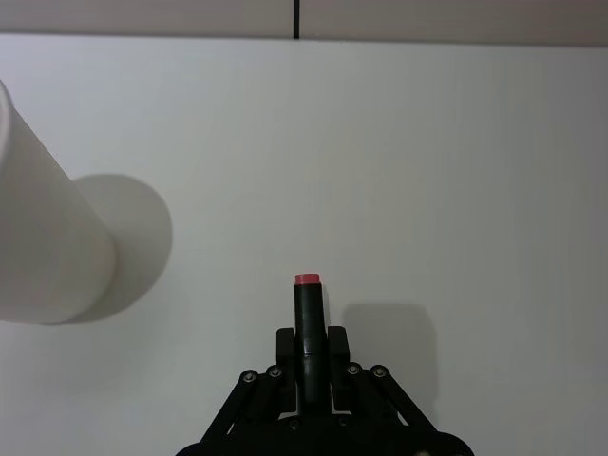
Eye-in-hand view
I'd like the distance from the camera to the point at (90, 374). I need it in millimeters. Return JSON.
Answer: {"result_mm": 195}
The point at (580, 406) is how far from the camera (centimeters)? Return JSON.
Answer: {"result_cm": 20.3}
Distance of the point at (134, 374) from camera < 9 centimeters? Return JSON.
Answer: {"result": false}
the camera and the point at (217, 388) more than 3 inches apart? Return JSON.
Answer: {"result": true}
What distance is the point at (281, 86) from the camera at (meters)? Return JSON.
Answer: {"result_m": 0.276}
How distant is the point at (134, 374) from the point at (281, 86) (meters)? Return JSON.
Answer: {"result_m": 0.212}
